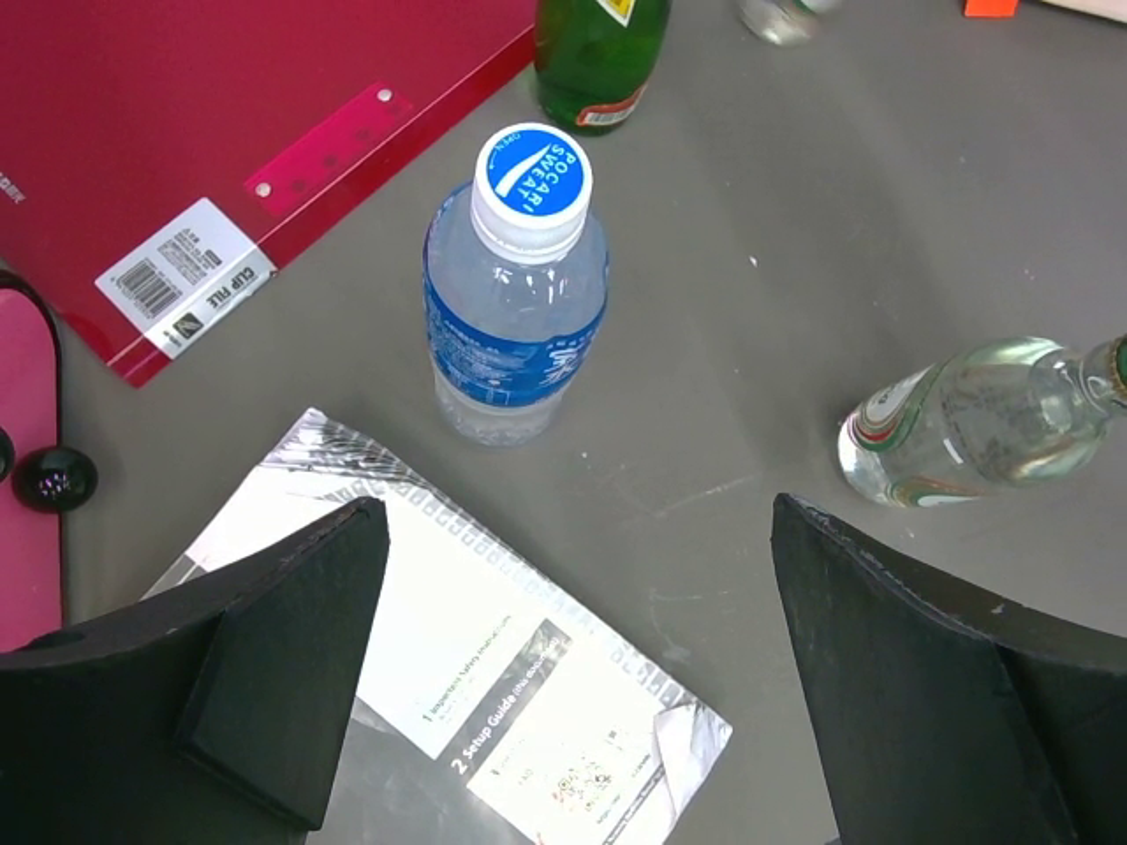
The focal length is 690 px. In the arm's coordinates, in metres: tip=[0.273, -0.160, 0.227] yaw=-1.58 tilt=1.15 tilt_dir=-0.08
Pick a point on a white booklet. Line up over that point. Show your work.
White booklet: pixel (522, 712)
Spot straight below the gripper: (526, 570)
Error right in the image: about 0.000 m
Error up in the image: about -0.065 m
Image right, in the arm's axes = (cos(yaw), sin(yaw)) = (cos(-1.58), sin(-1.58)) = (-0.009, -1.000)
Image up, in the arm's axes = (-sin(yaw), cos(yaw)) = (1.000, -0.009)
Move = error right * image right + error up * image up = 0.000 * (-0.009, -1.000) + (-0.065) * (1.000, -0.009) = (-0.065, 0.001) m
Target = tip + move = (0.273, -0.160) + (-0.065, 0.001) = (0.208, -0.159) m
Distance to move = sqrt((-0.065)^2 + 0.001^2) = 0.065 m
Lined up before the move (within 0.02 m)? 0.065 >= 0.02, so no
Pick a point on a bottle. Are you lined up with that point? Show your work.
Bottle: pixel (1015, 412)
Spot straight below the gripper: (526, 570)
Error right in the image: about 0.182 m
Error up in the image: about 0.053 m
Image right, in the arm's axes = (cos(yaw), sin(yaw)) = (cos(-1.58), sin(-1.58)) = (-0.009, -1.000)
Image up, in the arm's axes = (-sin(yaw), cos(yaw)) = (1.000, -0.009)
Move = error right * image right + error up * image up = 0.182 * (-0.009, -1.000) + 0.053 * (1.000, -0.009) = (0.051, -0.182) m
Target = tip + move = (0.273, -0.160) + (0.051, -0.182) = (0.324, -0.342) m
Distance to move = sqrt(0.051^2 + (-0.182)^2) = 0.189 m
Lined up (within 0.02 m)? 0.189 >= 0.02, so no
